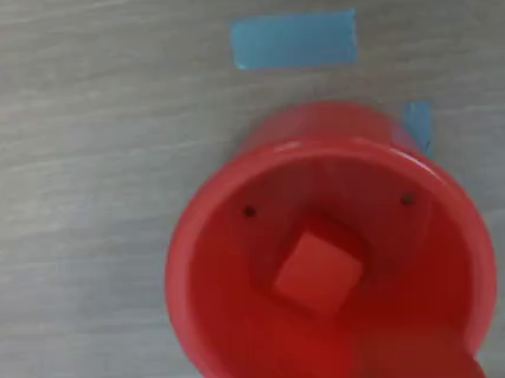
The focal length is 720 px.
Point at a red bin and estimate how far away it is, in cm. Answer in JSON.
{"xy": [218, 296], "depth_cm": 23.8}
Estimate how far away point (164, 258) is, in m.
0.286
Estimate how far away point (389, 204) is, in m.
0.267
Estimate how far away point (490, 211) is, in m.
0.277
